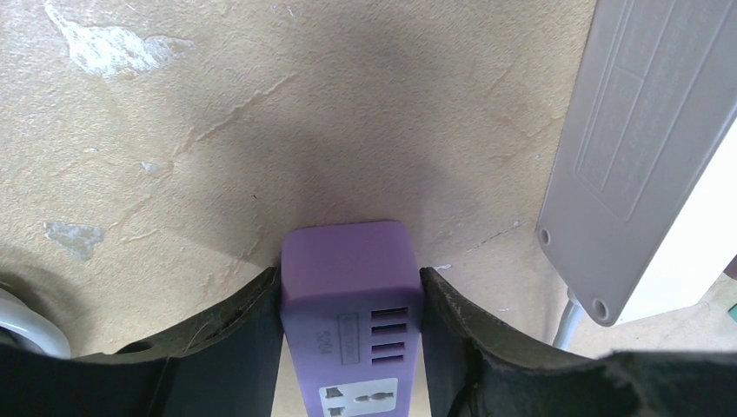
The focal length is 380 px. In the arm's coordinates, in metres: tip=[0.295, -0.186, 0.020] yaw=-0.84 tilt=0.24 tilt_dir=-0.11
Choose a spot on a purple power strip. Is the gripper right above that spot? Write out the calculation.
Purple power strip: at (351, 286)
Where the gripper would land: (354, 275)
Gap right in the picture ~ -0.004 m
Gap up in the picture ~ 0.020 m (measured parallel to the ground, though from here the point appears below the landing spot)
Picture right, in the arm's axes = (cos(yaw), sin(yaw)) = (cos(-0.84), sin(-0.84)) = (0.667, -0.745)
Picture up, in the arm's axes = (-sin(yaw), cos(yaw)) = (0.745, 0.667)
Move = gap right * picture right + gap up * picture up = -0.004 * (0.667, -0.745) + 0.020 * (0.745, 0.667) = (0.012, 0.016) m
New position = tip + move = (0.295, -0.186) + (0.012, 0.016) = (0.307, -0.170) m
Length of the move = sqrt(0.012**2 + 0.016**2) = 0.02000 m
Lined up (within 0.02 m)? 0.02000 >= 0.02, so no
